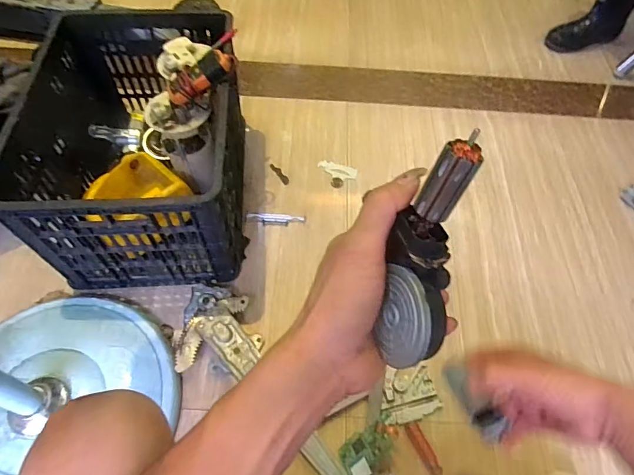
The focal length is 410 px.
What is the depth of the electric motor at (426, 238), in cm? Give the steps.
Opposite edges: (449, 141), (400, 369)
Physical size ≈ 13.5 cm
Apparent size = sqrt((449 - 400)^2 + (369 - 141)^2) = 233 px
Depth = focal length * physical size / apparent size = 410 * 13.5 / 233 = 23.8 cm
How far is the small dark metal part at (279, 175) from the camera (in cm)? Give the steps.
Opposite edges: (271, 163), (288, 184)
Physical size ≈ 6.6 cm
Apparent size = sqrt((288 - 271)^2 + (184 - 163)^2) = 27 px
Depth = focal length * physical size / apparent size = 410 * 6.6 / 27 = 100.2 cm
